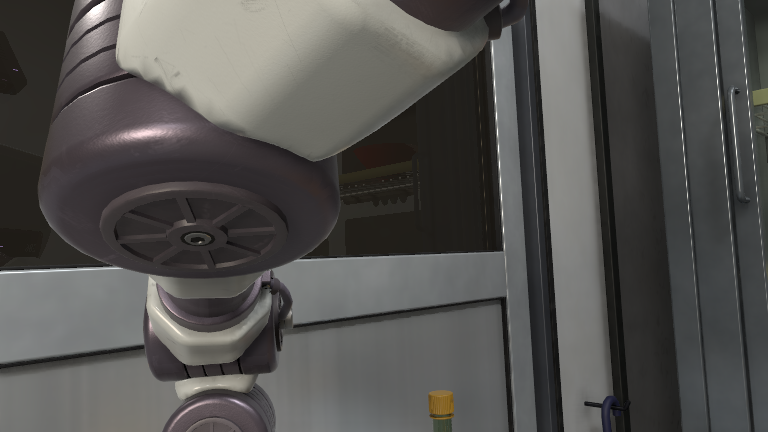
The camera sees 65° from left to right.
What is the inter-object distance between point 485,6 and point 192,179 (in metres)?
0.095

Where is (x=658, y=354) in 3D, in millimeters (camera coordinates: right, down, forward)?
(576, 291, 1258)

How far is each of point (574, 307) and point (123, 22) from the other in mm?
980

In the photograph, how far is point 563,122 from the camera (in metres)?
1.069

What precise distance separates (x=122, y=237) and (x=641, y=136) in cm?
128.3

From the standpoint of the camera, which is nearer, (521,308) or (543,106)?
(521,308)

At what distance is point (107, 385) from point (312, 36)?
467mm

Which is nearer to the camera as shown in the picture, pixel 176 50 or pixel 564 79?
pixel 176 50

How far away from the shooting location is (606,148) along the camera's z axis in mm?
1144

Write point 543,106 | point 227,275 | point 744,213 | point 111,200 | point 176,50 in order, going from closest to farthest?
point 176,50 < point 111,200 < point 227,275 < point 744,213 < point 543,106

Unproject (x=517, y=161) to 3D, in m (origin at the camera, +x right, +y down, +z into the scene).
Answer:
(0.218, -0.089, 0.977)

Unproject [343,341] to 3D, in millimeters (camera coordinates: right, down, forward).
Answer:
(-47, 146, 696)

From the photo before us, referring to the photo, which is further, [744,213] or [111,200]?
[744,213]

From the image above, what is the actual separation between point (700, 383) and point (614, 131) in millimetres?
515

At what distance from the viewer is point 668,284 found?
1331 mm

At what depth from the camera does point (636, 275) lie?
1.212 m

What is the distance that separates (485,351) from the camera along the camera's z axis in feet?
2.919

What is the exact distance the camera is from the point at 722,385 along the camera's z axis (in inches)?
34.51

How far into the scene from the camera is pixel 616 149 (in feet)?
3.923

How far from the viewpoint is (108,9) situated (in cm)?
18.8

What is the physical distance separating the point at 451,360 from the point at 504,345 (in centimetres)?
12.9

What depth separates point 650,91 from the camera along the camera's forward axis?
4.440ft

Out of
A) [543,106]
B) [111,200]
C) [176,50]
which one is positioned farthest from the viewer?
[543,106]
